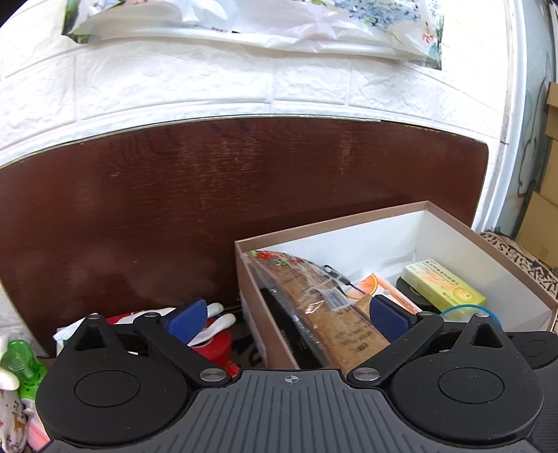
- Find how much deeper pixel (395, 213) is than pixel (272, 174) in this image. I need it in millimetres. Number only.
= 85
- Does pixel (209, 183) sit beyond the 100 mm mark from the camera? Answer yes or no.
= yes
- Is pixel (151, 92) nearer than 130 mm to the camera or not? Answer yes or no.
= no
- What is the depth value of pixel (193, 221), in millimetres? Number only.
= 247
